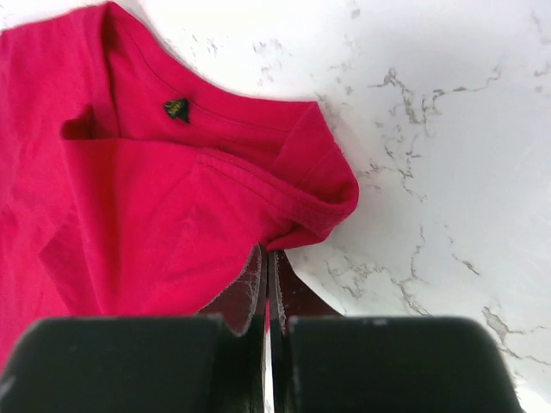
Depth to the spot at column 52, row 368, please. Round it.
3 cm or so.
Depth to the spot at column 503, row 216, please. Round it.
11 cm or so.
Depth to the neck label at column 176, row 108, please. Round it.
18 cm or so.
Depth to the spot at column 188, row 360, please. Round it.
3 cm or so.
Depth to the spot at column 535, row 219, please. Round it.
11 cm or so.
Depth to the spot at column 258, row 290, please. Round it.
9 cm or so.
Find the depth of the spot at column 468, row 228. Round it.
Approximately 12 cm.
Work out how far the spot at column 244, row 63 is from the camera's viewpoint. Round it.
It's about 16 cm away.
